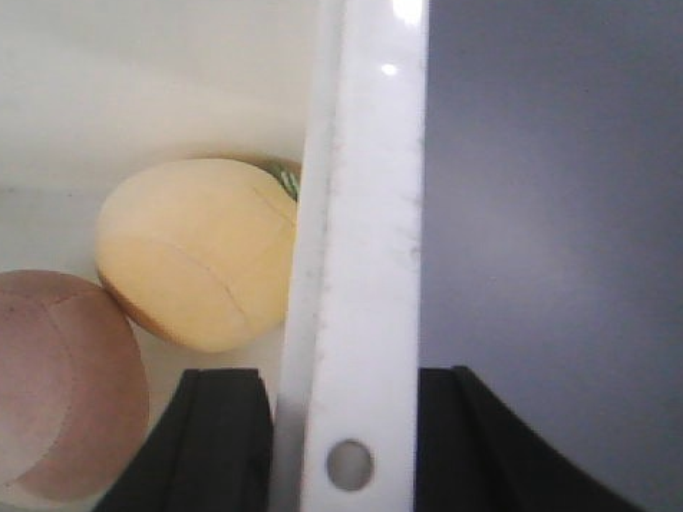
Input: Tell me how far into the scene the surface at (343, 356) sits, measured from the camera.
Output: It's about 9.6 cm away.
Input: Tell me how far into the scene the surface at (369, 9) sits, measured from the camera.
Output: It's about 11.4 cm away.
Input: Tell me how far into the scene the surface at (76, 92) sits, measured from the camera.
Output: It's about 24.6 cm away.
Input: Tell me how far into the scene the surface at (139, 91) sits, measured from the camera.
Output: It's about 24.3 cm away.
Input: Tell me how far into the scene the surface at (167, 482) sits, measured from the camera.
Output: It's about 8.9 cm away.
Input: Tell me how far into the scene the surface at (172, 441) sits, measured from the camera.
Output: It's about 9.8 cm away.
